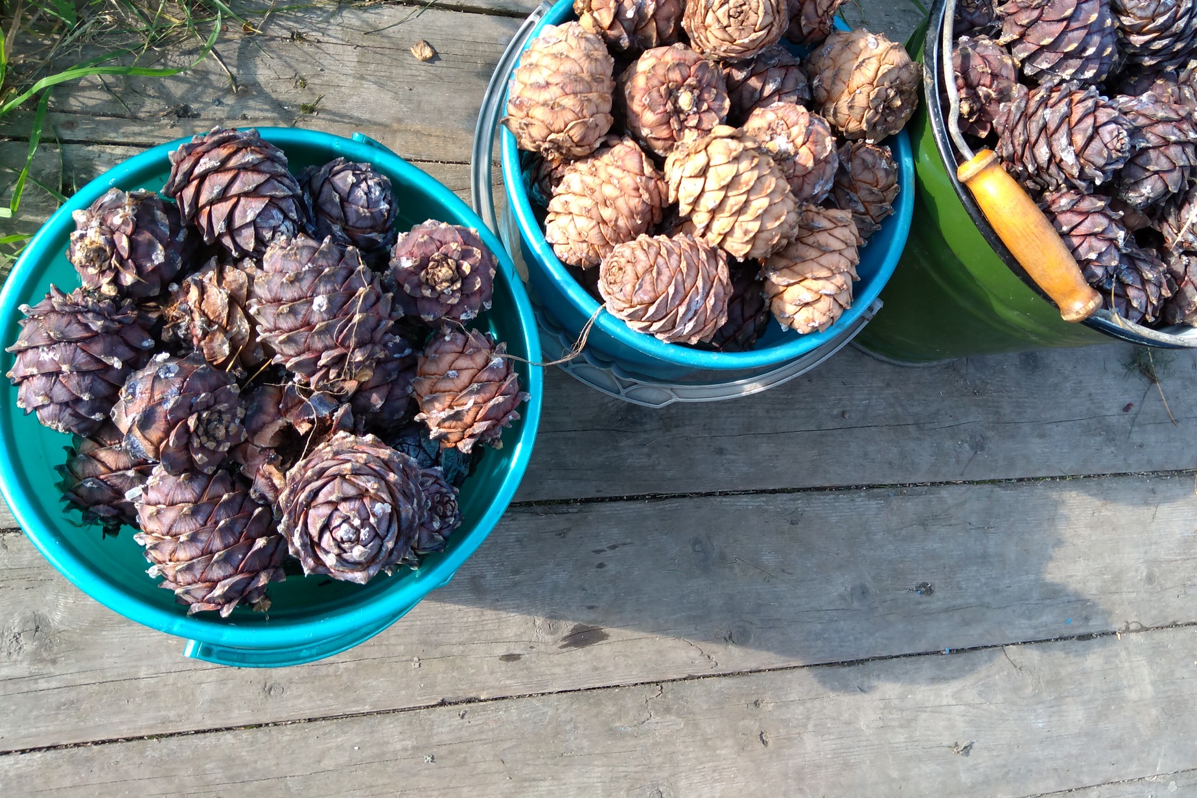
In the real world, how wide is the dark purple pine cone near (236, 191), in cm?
Roughly 6.2 cm.
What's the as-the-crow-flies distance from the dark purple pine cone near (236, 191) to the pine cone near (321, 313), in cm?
Roughly 8.7 cm.
